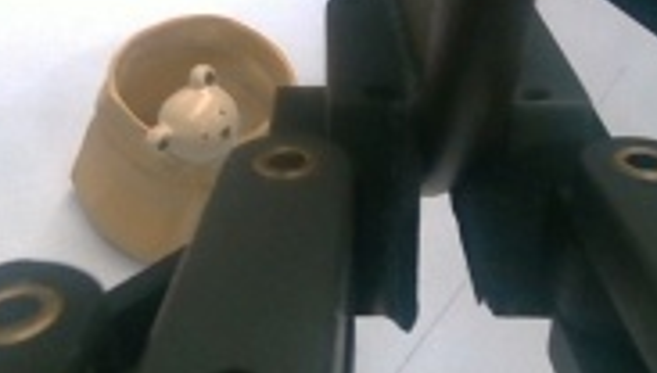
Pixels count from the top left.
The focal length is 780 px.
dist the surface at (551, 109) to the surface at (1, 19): 14.4 in.
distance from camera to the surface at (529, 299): 3.6 in.
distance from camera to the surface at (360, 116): 3.5 in.
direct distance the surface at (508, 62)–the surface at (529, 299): 1.2 in.
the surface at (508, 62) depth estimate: 3.1 in.
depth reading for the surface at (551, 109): 3.4 in.
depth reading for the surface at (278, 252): 2.7 in.
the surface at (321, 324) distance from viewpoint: 2.4 in.
